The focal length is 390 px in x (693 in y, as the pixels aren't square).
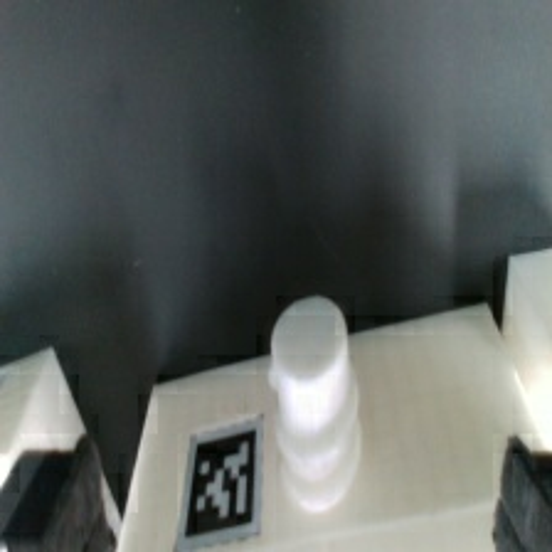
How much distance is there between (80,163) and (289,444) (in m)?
0.08

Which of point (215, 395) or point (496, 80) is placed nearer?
point (496, 80)

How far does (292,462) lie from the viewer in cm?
10.3

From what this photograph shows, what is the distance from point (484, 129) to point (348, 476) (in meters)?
0.07

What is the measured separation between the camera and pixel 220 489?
0.378 feet

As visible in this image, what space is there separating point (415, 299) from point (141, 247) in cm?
9.4

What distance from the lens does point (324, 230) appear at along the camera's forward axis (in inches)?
5.01

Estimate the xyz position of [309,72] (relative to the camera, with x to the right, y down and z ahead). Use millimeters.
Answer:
(8, -32, 112)

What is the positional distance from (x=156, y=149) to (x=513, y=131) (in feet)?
0.35

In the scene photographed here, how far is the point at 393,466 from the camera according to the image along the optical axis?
0.11 m

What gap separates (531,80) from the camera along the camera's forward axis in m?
0.11

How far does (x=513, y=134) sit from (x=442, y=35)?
0.03m

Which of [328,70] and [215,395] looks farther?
[215,395]

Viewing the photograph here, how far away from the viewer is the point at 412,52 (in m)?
0.11

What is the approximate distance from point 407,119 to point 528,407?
0.188 ft

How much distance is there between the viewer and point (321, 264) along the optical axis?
131mm

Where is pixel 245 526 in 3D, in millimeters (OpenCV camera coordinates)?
(-10, 39, 107)

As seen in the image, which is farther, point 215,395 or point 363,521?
point 215,395

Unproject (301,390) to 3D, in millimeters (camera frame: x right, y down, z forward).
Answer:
(5, 16, 95)

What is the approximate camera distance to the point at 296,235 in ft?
0.42

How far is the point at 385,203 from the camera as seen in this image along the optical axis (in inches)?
4.90
